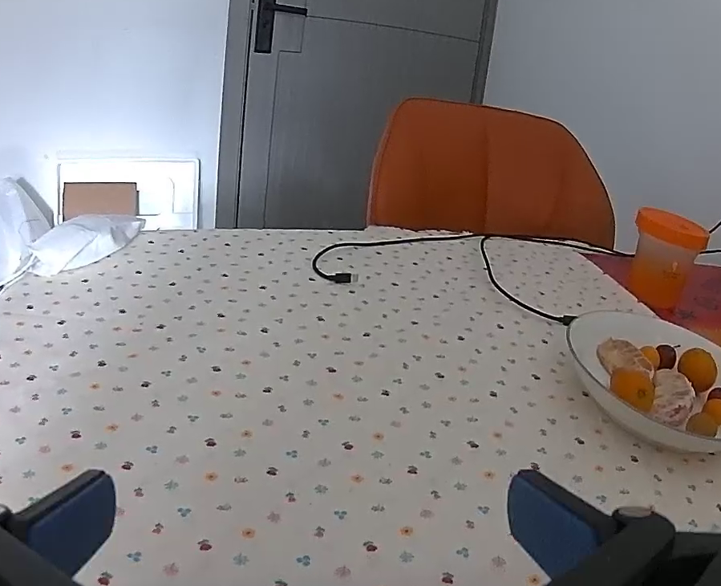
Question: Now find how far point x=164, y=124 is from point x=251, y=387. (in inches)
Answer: 62.0 in

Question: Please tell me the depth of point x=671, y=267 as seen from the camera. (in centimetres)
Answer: 68.4 cm

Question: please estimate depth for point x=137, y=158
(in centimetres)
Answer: 179.2 cm

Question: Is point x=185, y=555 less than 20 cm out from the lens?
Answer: Nope

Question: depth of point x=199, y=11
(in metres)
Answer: 1.662 m

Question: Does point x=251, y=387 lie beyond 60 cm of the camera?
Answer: Nope

